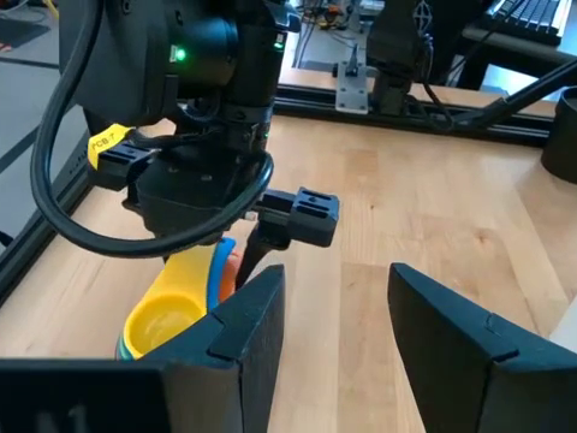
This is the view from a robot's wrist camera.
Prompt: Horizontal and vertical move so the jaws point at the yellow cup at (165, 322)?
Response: 11 centimeters to the left, 11 centimeters down

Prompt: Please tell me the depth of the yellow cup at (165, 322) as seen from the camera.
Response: 28 centimeters

